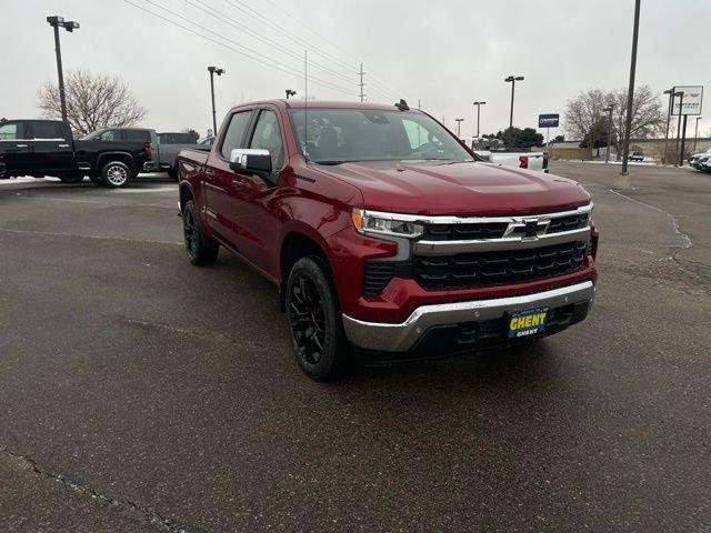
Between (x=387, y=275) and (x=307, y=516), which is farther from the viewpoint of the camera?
(x=387, y=275)

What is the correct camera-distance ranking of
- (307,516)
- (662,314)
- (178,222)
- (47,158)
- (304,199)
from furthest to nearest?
(47,158), (178,222), (662,314), (304,199), (307,516)

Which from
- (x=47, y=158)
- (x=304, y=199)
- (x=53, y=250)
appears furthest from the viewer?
(x=47, y=158)

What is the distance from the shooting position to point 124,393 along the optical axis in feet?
11.8

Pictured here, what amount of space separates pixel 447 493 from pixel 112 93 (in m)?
54.8

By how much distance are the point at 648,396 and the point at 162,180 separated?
20421 mm

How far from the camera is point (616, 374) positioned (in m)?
3.94

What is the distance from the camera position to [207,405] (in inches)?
136

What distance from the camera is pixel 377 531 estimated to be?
2.40 meters

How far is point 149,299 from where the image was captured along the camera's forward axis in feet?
18.5

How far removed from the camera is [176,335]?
15.2ft

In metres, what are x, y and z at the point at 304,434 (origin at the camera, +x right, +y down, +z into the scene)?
(-0.28, 0.93, 3.13)

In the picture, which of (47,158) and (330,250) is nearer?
(330,250)

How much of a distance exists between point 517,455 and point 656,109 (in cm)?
8445

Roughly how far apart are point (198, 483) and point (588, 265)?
2.70 meters

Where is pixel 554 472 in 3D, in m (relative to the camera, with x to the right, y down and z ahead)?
(0.99, 1.02, 2.82)

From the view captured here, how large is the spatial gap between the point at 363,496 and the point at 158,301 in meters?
3.61

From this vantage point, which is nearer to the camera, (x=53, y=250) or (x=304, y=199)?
(x=304, y=199)

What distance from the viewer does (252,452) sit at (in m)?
2.95

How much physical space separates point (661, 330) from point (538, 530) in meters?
3.11

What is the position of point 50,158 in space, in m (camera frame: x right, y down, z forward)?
(-8.66, -3.08, 16.14)

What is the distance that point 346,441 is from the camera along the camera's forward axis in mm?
3082

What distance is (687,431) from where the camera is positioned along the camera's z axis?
3.21 metres
